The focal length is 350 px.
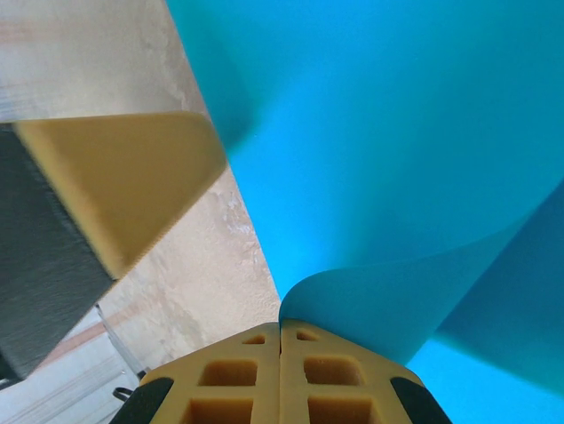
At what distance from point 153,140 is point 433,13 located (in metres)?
0.061

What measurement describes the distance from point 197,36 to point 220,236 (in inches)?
3.20

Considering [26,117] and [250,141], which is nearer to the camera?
[250,141]

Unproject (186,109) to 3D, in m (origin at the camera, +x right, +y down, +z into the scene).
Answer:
(-0.038, -0.040, 0.137)

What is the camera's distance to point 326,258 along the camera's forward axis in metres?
0.102

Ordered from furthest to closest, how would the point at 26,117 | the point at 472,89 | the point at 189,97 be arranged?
the point at 26,117, the point at 189,97, the point at 472,89

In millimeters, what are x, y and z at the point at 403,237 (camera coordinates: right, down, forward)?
(27, 6, 77)

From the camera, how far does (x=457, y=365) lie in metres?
0.081

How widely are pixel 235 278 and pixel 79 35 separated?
6.28 inches

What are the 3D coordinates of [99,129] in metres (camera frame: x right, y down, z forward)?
(-0.037, -0.017, 0.070)

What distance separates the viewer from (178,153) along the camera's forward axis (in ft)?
0.269

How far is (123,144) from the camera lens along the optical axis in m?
0.074

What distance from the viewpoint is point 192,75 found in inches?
4.89

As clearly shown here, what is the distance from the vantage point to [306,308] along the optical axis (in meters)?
0.085

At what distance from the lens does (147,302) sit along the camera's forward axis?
1.044 feet

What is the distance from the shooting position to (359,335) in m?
0.076

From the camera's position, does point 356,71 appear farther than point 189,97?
No

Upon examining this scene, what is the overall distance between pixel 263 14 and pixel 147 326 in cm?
35.1

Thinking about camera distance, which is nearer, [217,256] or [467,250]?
[467,250]

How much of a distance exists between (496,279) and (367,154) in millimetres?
36

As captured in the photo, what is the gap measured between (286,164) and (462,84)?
0.050m

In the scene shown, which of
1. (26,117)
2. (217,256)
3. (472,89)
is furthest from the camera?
(26,117)

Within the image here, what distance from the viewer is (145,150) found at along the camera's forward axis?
77 millimetres
